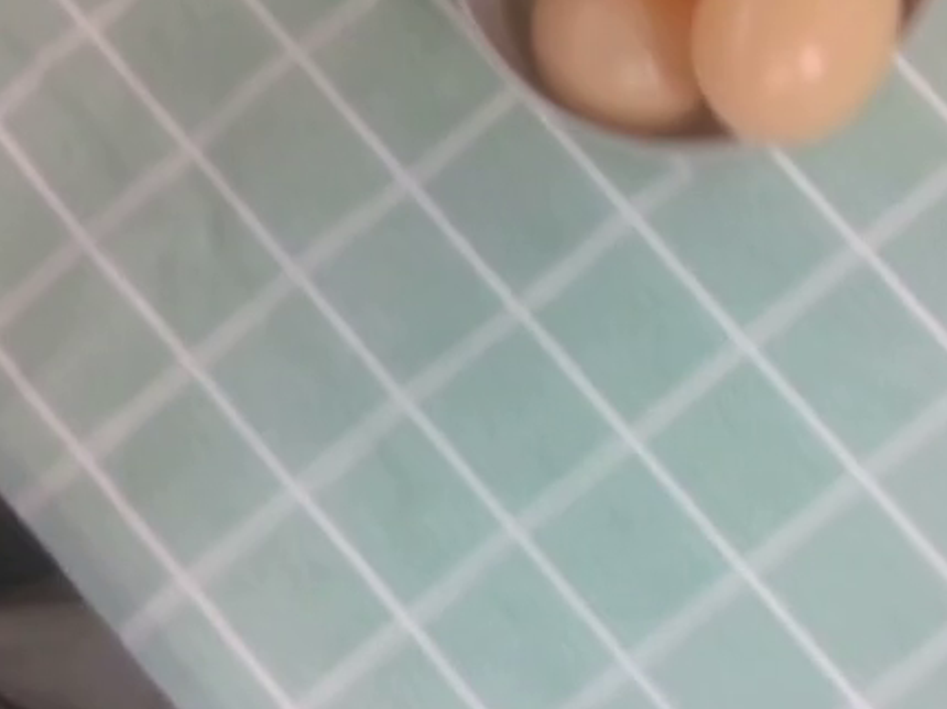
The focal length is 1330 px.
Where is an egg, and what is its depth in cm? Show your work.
Pixel: (789, 60)
Endpoints: (694, 66), (888, 66)
Size in pixels = 888 − 694 = 194 px
Actual size ≈ 4.6 cm
Depth = focal length × actual size ÷ size in pixels = 1330 × 4.6 ÷ 194 = 31.5 cm
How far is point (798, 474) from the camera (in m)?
0.352
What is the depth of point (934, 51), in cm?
35.3
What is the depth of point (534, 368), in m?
0.360
